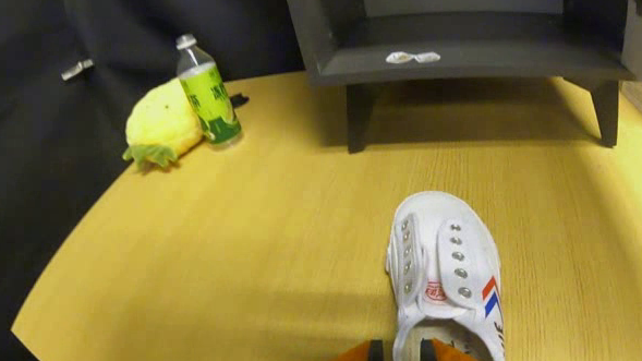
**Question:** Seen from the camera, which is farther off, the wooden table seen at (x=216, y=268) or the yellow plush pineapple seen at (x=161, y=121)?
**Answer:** The yellow plush pineapple.

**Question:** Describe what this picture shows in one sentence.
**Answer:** A white shoe sits on a light wooden surface in front of orange-tipped gripper fingers, with a dark rack behind it and a green-labelled bottle next to a yellow plush-like object.

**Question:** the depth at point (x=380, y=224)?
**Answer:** 33.5cm.

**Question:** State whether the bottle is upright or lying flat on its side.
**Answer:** Upright

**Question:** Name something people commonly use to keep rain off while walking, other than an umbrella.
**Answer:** A raincoat

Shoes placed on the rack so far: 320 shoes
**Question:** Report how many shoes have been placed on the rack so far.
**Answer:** 320 shoes

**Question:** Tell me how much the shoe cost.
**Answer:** Can't tell from the photo.

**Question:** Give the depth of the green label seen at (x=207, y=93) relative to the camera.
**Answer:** 48.6cm.

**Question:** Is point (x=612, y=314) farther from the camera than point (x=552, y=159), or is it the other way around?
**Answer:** Point (x=552, y=159).

